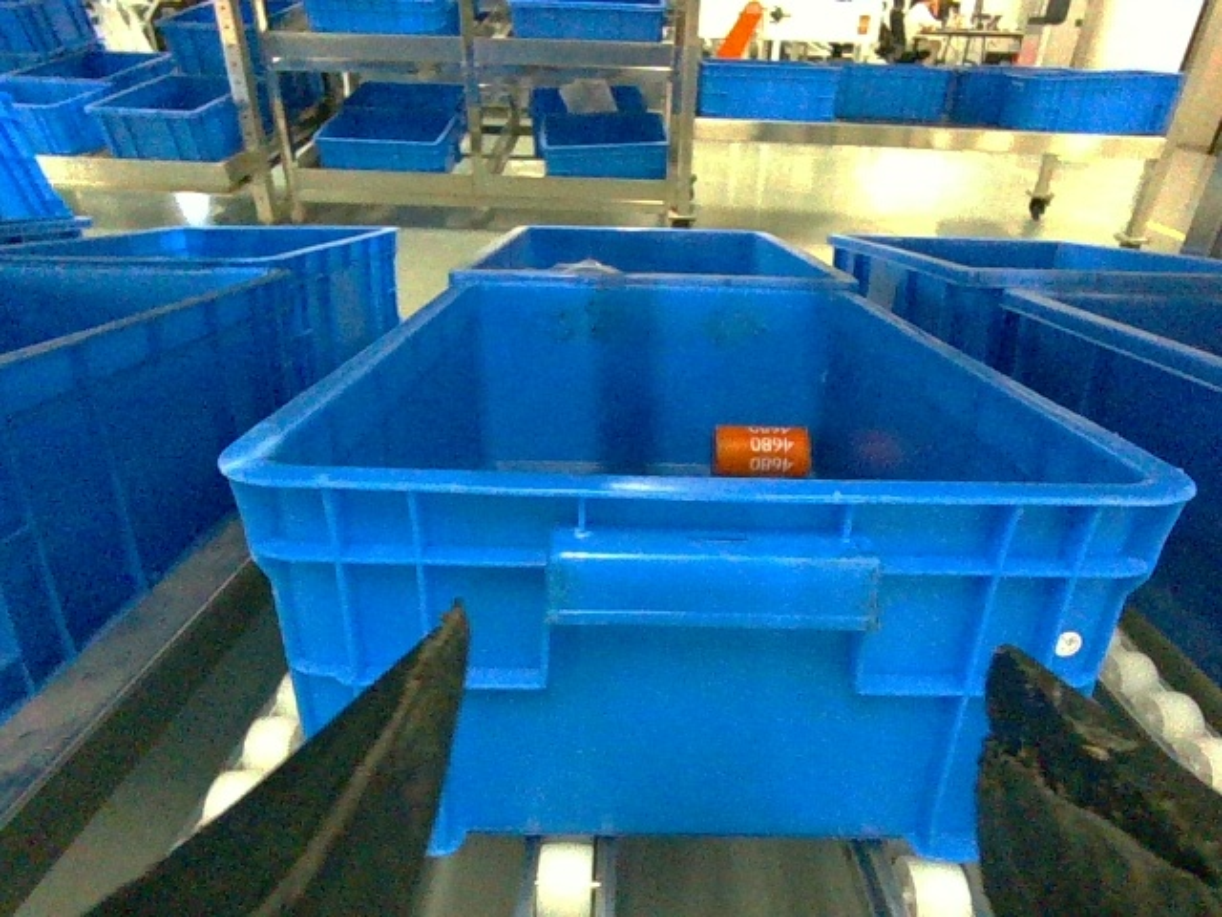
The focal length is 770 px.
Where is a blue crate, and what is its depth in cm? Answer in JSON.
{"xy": [944, 285], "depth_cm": 71.1}
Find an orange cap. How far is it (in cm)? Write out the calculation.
Position in the image: (745, 449)
Edges: (715, 451), (810, 451)
Span in the image = 810 - 715 = 95 px
Physical span: about 7.8 cm
Depth = focal length * physical span / span in the image = 770 * 7.8 / 95 = 63.2 cm
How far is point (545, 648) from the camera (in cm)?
25.6
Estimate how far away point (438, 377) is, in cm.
49.8
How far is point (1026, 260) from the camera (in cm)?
104.5
